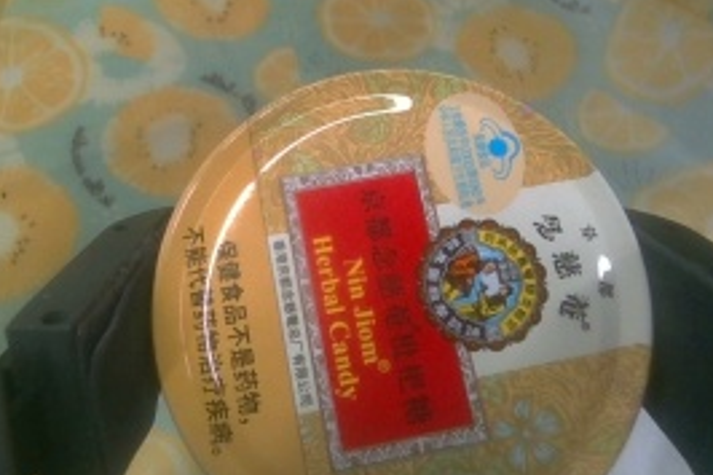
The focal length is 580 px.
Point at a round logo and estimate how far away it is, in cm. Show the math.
Pixel: (483, 272)
Opposite edges: (483, 221), (483, 347)
Size in pixels = 347 - 221 = 126 px
Real size ~ 1.5 cm
Depth = focal length * real size / size in pixels = 580 * 1.5 / 126 = 6.9 cm
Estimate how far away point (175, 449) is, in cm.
15.5
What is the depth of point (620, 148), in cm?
22.0
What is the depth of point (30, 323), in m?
0.063
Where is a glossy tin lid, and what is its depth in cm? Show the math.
Pixel: (400, 296)
Opposite edges: (156, 297), (647, 297)
Size in pixels = 647 - 156 = 491 px
Real size ~ 6.2 cm
Depth = focal length * real size / size in pixels = 580 * 6.2 / 491 = 7.3 cm
